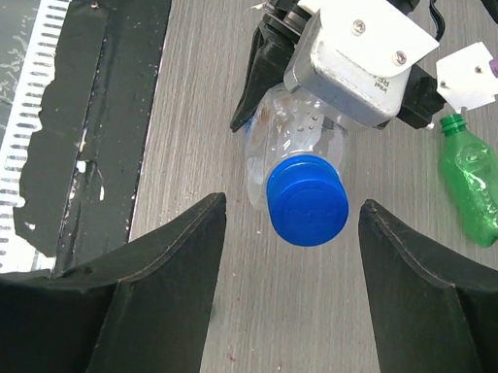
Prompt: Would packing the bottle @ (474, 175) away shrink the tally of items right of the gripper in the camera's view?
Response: yes

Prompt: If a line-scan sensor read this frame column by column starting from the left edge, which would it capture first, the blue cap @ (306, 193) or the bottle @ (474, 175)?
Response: the blue cap

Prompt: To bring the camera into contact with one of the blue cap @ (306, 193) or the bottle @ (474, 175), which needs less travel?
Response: the blue cap

